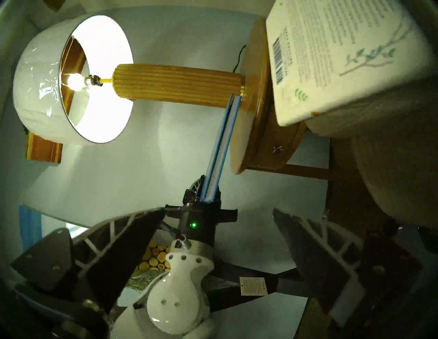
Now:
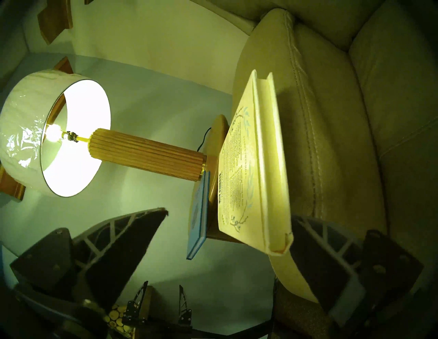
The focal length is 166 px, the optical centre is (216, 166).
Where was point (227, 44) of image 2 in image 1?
out of view
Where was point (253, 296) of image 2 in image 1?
hidden
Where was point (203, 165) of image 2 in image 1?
[242, 88]
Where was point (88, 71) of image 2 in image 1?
hidden
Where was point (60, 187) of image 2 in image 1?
[95, 135]
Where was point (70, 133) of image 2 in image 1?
[92, 77]
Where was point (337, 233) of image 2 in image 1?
on the gripper
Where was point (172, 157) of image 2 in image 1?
[206, 81]
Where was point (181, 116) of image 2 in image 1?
[210, 45]
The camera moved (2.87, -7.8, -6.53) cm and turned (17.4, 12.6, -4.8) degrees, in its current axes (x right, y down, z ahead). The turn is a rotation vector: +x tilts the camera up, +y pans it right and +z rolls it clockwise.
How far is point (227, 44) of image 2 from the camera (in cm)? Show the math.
Match in image 1: out of view, so can't triangulate
Depth by eye ~ 93.1 cm
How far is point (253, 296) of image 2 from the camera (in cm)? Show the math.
Match in image 1: hidden, so can't triangulate
Depth by eye ~ 88.6 cm
